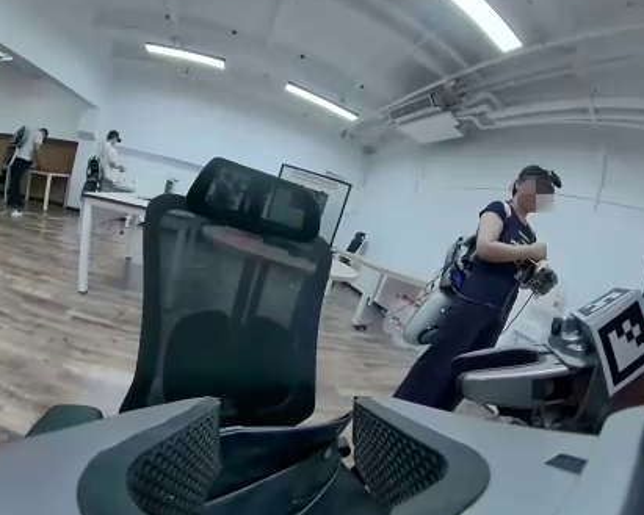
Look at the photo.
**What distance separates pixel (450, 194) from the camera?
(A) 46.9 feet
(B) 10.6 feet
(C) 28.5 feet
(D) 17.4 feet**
B

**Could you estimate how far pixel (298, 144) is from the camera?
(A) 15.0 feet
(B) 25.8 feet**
A

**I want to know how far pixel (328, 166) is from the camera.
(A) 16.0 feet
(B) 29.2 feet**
A

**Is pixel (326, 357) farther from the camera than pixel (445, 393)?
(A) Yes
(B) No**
A

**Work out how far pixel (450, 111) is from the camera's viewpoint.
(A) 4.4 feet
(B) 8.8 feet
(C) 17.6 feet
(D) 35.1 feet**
B

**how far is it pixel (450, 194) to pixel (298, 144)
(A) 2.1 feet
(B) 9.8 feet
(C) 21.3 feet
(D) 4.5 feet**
B

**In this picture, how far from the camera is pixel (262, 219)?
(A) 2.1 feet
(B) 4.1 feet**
A

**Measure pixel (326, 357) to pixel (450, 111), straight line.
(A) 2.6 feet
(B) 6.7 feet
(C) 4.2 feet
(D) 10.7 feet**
D

